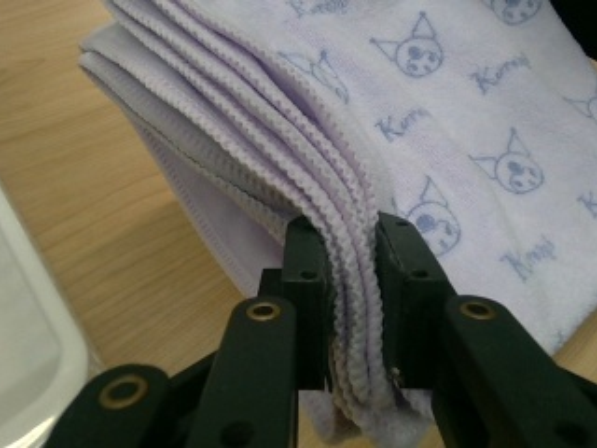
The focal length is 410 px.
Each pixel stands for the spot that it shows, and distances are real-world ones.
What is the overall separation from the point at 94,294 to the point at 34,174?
93 mm

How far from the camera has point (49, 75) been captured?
0.291 meters

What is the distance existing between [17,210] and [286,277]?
21.1 centimetres

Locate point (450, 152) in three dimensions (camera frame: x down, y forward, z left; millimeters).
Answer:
(-27, 148, -56)

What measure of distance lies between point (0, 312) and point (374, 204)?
0.612 ft

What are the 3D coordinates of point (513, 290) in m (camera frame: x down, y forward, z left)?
(0.021, 0.129, -0.070)

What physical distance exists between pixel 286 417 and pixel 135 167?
22.8cm

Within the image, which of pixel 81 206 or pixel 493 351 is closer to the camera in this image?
pixel 493 351

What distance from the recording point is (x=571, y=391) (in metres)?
0.051

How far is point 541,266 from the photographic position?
0.141 metres

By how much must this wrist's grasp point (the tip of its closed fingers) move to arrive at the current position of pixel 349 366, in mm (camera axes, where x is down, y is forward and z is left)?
(24, -23, 0)

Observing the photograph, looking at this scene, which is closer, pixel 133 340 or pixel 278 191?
pixel 278 191

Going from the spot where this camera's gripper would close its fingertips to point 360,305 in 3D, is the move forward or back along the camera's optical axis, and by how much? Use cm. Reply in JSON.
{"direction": "back", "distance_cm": 2.2}

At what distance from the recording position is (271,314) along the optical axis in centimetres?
7.0

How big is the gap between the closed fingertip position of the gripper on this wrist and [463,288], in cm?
4.1

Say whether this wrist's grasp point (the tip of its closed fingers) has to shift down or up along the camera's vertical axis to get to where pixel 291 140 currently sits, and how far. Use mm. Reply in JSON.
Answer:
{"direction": "up", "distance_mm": 28}

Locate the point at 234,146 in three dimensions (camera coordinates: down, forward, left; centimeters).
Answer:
(-1.9, 10.0, 1.6)

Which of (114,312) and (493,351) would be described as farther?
(114,312)

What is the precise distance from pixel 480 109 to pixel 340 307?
11.7 centimetres

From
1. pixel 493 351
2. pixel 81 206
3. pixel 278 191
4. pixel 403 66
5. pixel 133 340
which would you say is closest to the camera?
pixel 493 351

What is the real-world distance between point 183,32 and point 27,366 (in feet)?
0.517

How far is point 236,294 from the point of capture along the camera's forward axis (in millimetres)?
205

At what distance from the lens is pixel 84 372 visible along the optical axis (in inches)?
3.94

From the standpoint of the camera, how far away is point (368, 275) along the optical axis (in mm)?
93

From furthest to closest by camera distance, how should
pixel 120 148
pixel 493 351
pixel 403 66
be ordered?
pixel 120 148
pixel 403 66
pixel 493 351

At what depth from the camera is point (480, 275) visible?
126 millimetres

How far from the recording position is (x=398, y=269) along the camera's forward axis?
0.079m
